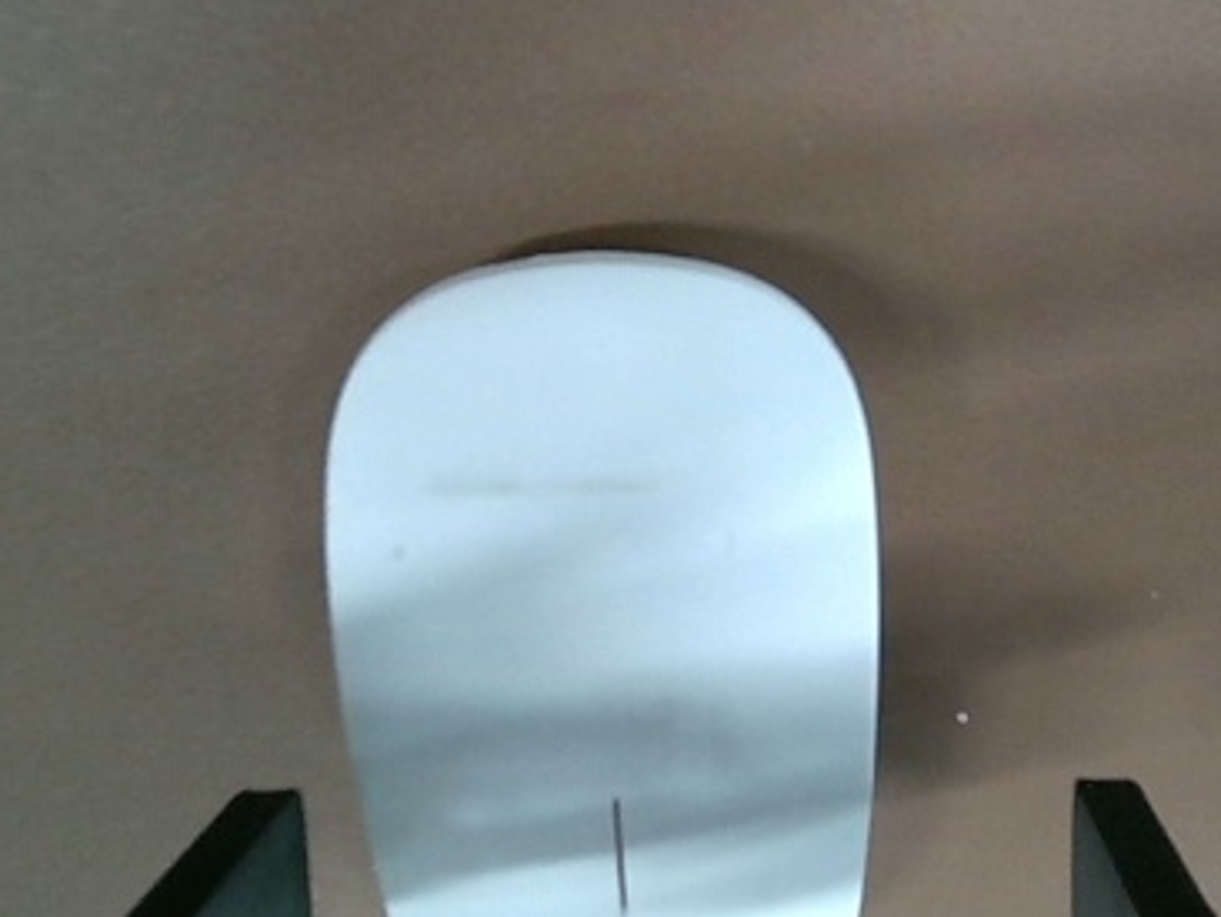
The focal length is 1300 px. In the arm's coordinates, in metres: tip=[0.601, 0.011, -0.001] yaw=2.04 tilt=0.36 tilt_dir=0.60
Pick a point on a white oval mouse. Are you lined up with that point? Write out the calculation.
White oval mouse: at (602, 505)
Spot straight below the gripper: (696, 809)
Gap right in the picture ~ -0.006 m
Gap up in the picture ~ 0.051 m
Picture right, in the arm's axes = (cos(yaw), sin(yaw)) = (cos(2.04), sin(2.04)) = (-0.452, 0.892)
Picture up, in the arm's axes = (-sin(yaw), cos(yaw)) = (-0.892, -0.452)
Move = gap right * picture right + gap up * picture up = -0.006 * (-0.452, 0.892) + 0.051 * (-0.892, -0.452) = (-0.043, -0.028) m
New position = tip + move = (0.601, 0.011) + (-0.043, -0.028) = (0.558, -0.017) m
Length of the move = sqrt((-0.043)**2 + (-0.028)**2) = 0.051 m
Lined up (within 0.02 m)? 0.051 >= 0.02, so no
